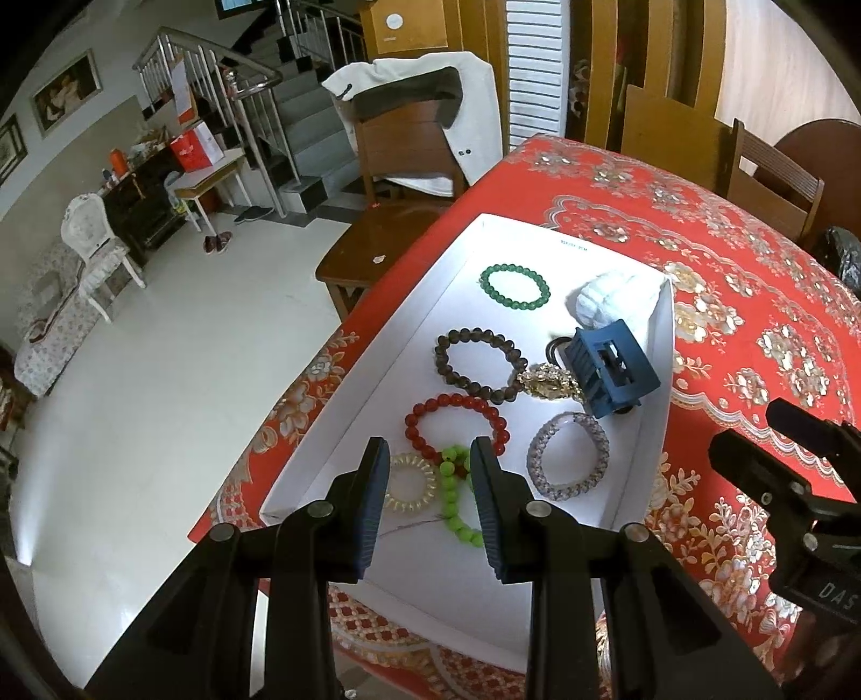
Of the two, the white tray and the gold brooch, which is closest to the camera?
The white tray.
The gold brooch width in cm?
2.5 cm.
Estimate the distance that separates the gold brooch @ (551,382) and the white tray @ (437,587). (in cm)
15.9 cm.
